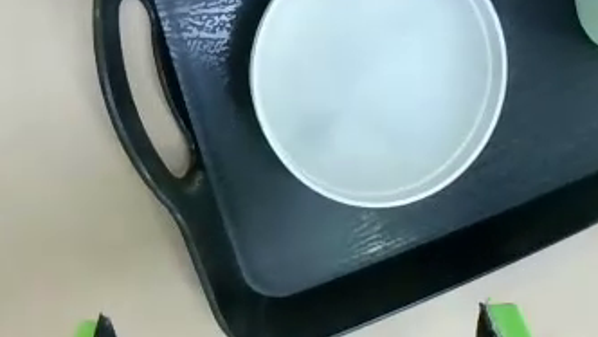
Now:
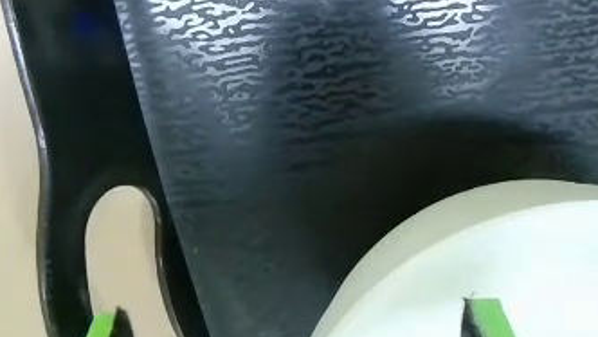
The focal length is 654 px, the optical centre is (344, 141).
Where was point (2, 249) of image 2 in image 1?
[46, 66]
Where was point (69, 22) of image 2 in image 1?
out of view
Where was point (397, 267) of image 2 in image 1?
out of view
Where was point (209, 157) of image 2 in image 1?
out of view
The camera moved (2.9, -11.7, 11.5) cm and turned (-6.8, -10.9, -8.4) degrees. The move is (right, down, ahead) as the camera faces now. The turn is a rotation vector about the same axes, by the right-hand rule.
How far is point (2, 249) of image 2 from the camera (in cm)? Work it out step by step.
Same point in image 1: (46, 66)
Lens distortion: too large to triangulate
Depth ≈ 17.7 cm
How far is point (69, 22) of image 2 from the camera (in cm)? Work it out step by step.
Same point in image 1: out of view, so can't triangulate
Depth ≈ 14.3 cm
